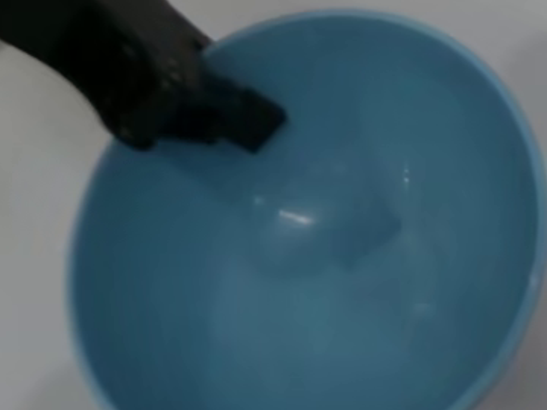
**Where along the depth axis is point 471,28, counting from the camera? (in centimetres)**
46 centimetres.

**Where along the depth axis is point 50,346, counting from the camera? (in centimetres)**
43 centimetres.

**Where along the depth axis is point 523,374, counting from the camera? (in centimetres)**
32 centimetres.

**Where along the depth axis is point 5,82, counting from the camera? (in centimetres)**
63 centimetres.

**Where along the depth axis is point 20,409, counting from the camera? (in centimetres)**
41 centimetres.

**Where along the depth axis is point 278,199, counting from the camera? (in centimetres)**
37 centimetres.

